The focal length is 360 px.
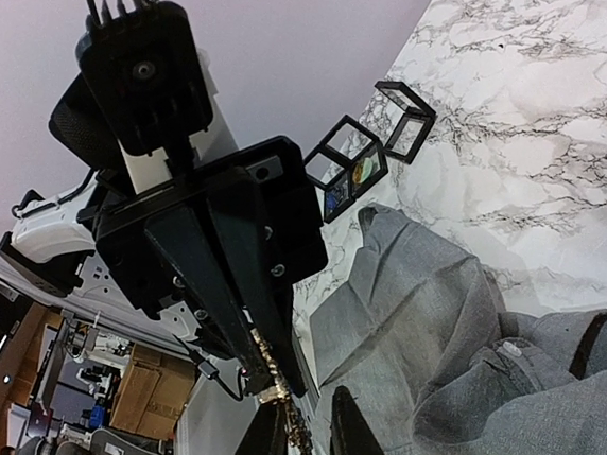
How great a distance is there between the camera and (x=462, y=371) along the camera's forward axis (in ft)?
0.687

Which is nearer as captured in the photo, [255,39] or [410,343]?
[410,343]

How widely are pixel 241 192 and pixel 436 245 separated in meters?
0.217

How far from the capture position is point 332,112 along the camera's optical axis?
66.7cm

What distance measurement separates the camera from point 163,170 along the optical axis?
15.2 centimetres

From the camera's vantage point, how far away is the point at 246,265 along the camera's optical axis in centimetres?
11.6

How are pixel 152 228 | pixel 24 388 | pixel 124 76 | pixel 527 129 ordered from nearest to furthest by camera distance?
pixel 124 76 < pixel 152 228 < pixel 527 129 < pixel 24 388

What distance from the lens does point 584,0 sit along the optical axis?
0.875 ft

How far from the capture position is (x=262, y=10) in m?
0.555

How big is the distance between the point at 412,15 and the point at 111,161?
673 millimetres

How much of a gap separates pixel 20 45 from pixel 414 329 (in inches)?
28.94

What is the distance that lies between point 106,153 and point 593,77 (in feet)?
1.339

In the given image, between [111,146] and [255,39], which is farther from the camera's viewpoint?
[255,39]

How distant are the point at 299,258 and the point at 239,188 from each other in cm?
5.4

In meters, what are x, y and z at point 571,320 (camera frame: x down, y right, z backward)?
(0.062, 0.172, -0.184)

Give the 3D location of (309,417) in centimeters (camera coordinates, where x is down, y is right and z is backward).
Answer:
(25.4, 0.8, -44.1)

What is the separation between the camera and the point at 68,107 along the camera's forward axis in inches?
6.40

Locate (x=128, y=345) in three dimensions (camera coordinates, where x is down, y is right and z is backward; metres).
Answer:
(0.459, -0.671, -1.239)

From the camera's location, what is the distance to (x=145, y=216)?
5.19 inches

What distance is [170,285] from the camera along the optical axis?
0.530 feet

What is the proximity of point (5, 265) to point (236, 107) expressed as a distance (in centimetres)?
60.3

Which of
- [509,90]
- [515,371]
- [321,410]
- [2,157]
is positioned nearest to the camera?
[515,371]
